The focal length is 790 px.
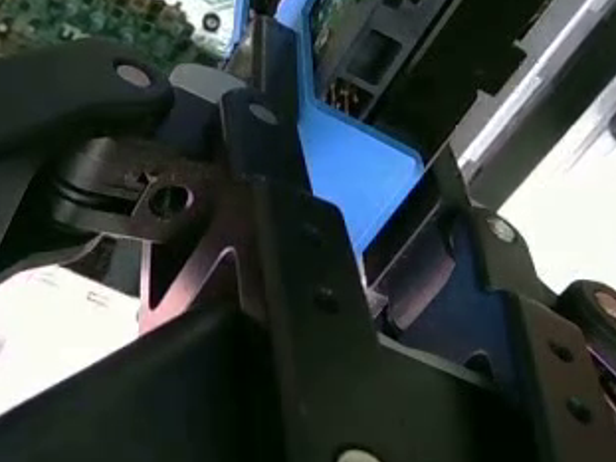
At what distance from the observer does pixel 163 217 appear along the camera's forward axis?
10.8 cm

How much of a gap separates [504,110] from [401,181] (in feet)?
0.641

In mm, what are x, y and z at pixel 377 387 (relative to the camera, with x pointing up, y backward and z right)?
(-15, -77, 7)

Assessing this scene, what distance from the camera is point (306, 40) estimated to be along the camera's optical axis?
146mm

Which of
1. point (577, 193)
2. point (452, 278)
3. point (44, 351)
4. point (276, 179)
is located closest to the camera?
point (276, 179)

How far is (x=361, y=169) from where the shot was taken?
131mm

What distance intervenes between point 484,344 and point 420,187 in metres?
0.040

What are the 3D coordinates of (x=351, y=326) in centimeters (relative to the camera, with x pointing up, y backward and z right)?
(-1.0, -8.2, 0.4)

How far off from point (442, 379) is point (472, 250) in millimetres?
32

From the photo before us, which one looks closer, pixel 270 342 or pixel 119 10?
pixel 270 342

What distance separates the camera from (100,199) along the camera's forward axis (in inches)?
4.04

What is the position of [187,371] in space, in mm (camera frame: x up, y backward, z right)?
(-13, -76, -12)

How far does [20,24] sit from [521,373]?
0.418 m

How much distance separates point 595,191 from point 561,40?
0.889ft

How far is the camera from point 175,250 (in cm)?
11.0

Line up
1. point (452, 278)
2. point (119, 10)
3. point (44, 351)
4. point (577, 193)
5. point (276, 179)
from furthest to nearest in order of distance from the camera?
point (44, 351) → point (577, 193) → point (119, 10) → point (452, 278) → point (276, 179)

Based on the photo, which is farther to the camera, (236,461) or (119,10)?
(119,10)

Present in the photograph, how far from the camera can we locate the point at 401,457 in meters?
0.071

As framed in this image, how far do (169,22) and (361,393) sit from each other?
393 mm

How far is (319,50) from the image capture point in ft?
0.469

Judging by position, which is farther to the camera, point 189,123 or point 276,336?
point 189,123

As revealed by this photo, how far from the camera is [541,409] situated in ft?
0.285

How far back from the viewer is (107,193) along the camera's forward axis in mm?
102
